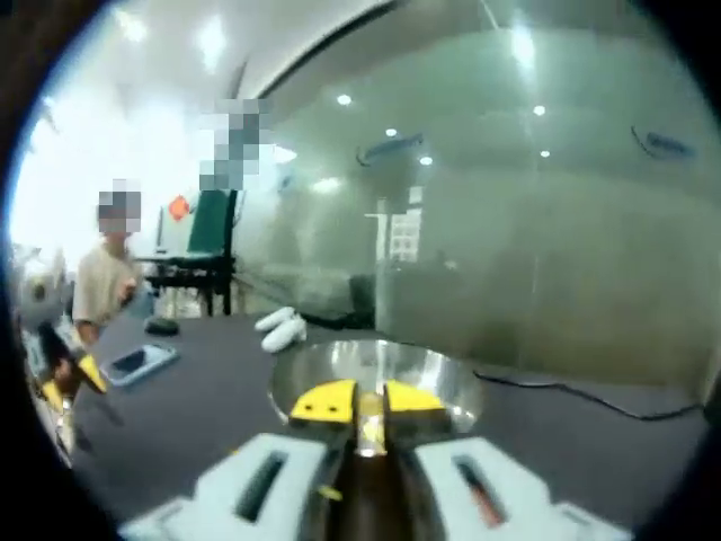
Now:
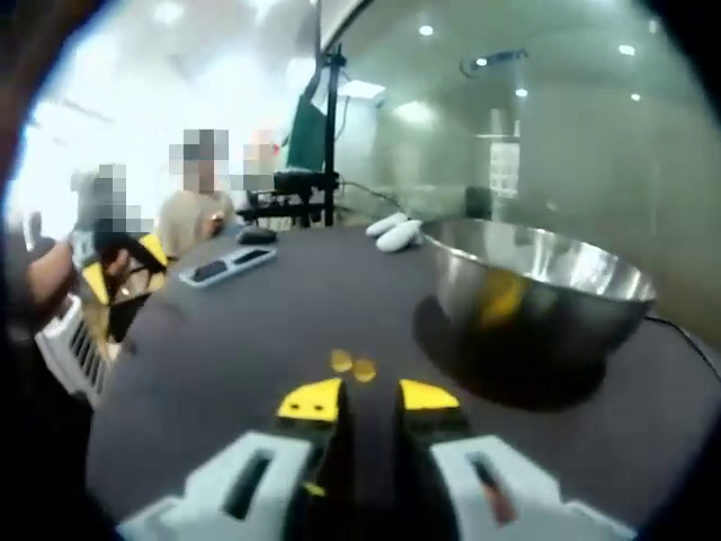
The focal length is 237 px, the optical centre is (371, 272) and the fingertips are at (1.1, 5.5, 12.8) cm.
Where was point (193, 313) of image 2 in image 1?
[120, 413]
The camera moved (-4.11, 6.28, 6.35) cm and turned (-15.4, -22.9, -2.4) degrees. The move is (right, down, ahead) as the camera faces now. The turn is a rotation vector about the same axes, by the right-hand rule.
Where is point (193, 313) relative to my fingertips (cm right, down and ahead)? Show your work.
Same point in image 1: (120, 413)
Lens distortion: too large to triangulate
Estimated depth ≈ 19.9 cm
Right of the camera ≈ -19.1 cm
Down from the camera ≈ 4.4 cm
From the fingertips = (right, down, depth) − fingertips = (-19.1, 4.4, 19.9) − (1.1, 5.5, 12.8) = (-20.2, -1.1, 7.1) cm
Would the fingertips close on that exact spot? no
